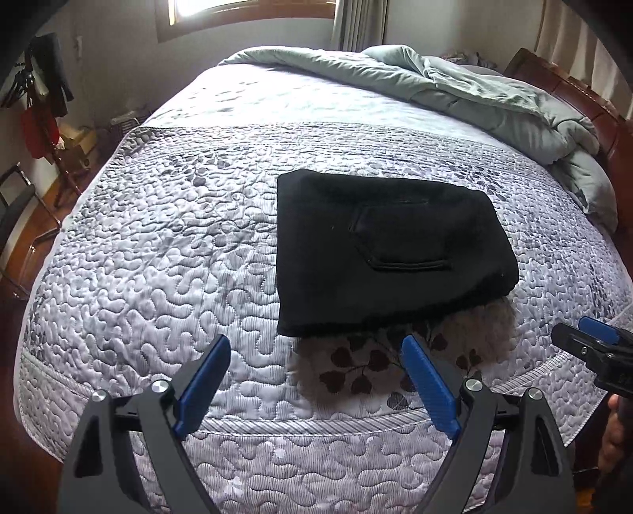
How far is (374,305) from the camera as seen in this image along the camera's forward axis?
0.748 feet

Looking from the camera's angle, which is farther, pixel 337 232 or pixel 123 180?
pixel 123 180

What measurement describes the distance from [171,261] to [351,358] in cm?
24.9

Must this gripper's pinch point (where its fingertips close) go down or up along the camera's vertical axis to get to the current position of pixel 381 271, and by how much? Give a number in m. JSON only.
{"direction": "up", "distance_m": 0.033}

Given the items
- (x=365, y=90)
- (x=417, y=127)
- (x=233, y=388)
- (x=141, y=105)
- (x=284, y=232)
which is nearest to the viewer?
(x=233, y=388)

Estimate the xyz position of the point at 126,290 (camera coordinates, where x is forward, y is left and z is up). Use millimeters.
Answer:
(248, 245, -27)

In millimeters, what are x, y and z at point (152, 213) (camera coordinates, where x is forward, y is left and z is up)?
(331, 268, 93)

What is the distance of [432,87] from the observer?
2.178 feet

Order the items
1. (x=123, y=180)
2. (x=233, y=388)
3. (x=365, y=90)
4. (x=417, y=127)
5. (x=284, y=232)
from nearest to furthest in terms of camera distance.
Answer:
1. (x=233, y=388)
2. (x=284, y=232)
3. (x=123, y=180)
4. (x=417, y=127)
5. (x=365, y=90)

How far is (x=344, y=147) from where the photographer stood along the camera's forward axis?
46.3 centimetres

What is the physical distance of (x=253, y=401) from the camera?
206 millimetres

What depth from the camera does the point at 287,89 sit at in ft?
2.391

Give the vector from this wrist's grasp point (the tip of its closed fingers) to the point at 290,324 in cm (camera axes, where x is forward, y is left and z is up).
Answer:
(9.1, 2.2, -1.6)

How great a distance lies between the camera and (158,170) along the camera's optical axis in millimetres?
403

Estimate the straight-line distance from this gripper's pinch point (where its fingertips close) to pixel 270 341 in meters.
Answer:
0.120

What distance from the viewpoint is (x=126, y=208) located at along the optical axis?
339mm

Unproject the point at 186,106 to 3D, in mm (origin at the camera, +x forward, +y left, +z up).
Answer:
(660, 475, 605)

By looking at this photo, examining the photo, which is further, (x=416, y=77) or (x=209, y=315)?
(x=416, y=77)

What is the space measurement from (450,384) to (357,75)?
111.5 cm

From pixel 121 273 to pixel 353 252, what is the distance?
0.312m

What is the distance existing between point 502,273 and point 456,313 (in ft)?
0.251

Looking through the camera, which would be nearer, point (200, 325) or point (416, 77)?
point (200, 325)

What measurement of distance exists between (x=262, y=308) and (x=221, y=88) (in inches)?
39.76

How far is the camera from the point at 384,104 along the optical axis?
0.687 metres

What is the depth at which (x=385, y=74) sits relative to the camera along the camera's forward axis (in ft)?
2.374

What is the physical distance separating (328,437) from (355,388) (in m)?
0.056

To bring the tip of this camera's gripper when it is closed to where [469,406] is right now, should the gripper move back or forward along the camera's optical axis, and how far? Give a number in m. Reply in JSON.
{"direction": "back", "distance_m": 0.066}
